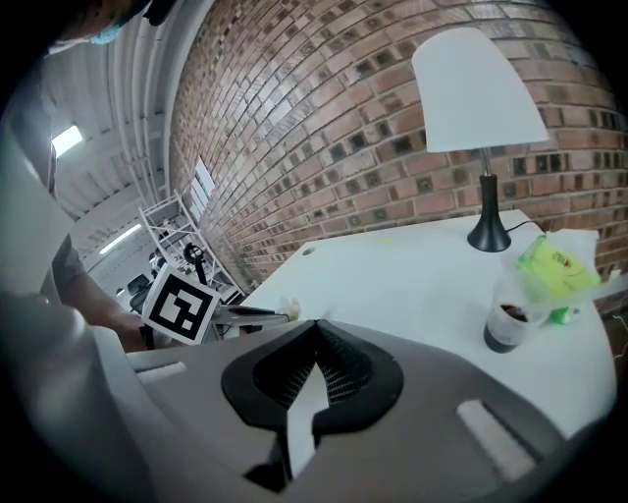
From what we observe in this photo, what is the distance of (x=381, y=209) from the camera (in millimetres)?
453

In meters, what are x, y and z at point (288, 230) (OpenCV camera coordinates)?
(-0.141, -0.095, 0.764)

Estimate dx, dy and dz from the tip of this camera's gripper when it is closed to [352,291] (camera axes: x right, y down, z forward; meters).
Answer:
(0.085, 0.037, 0.193)

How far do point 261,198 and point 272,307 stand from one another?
0.589m

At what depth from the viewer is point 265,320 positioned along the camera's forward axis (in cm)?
18.6

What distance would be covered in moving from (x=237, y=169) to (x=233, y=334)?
0.851 meters

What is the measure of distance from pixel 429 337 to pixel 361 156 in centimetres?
46.1

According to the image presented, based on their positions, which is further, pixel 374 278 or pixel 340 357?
pixel 374 278

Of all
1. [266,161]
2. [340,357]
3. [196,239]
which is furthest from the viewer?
[196,239]

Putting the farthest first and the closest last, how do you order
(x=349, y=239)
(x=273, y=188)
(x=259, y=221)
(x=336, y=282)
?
1. (x=259, y=221)
2. (x=273, y=188)
3. (x=349, y=239)
4. (x=336, y=282)

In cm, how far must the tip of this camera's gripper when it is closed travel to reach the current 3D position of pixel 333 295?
22.1

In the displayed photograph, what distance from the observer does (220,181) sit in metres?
0.874

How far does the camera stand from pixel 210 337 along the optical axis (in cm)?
13.5

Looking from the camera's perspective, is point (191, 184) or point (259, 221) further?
point (191, 184)

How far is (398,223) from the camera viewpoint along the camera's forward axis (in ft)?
1.456

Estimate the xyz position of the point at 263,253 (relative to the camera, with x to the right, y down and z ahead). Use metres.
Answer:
(-0.398, 0.042, 1.083)

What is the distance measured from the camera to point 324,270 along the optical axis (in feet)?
1.392

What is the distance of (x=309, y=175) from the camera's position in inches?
20.54

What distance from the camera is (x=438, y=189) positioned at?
323 millimetres

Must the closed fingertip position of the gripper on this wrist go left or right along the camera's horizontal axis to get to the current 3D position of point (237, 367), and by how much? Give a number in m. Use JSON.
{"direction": "left", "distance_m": 0.025}

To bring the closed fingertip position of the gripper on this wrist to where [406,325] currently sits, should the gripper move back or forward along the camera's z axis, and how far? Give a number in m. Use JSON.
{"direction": "forward", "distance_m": 0.074}

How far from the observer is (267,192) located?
69.1 centimetres

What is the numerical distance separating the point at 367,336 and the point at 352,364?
0.018m

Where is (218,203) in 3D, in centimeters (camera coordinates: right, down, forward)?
(-80.7, -36.9, 106.6)

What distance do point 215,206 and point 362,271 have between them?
1.337 m

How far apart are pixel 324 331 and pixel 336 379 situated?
0.034 metres
